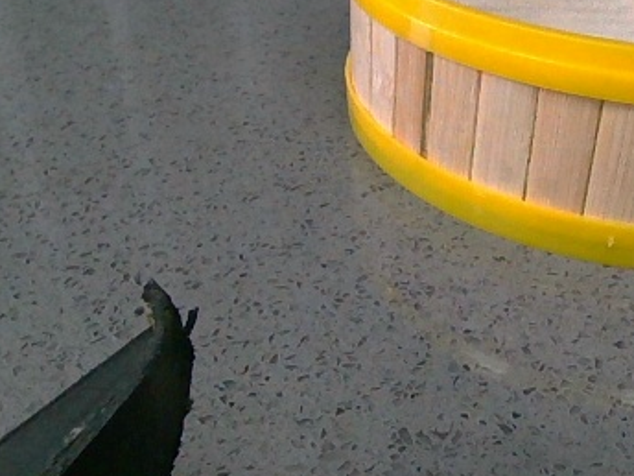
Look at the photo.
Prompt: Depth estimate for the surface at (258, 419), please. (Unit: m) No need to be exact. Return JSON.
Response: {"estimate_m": 0.17}

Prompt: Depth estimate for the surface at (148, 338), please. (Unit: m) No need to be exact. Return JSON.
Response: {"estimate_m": 0.10}

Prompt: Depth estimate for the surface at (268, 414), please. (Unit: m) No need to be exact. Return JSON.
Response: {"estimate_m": 0.18}

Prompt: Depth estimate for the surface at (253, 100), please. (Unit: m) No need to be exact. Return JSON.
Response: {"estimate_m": 0.31}

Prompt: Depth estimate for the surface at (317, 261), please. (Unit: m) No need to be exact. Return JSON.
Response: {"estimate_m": 0.22}

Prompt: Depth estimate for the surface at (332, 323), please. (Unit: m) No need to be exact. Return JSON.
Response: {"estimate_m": 0.20}

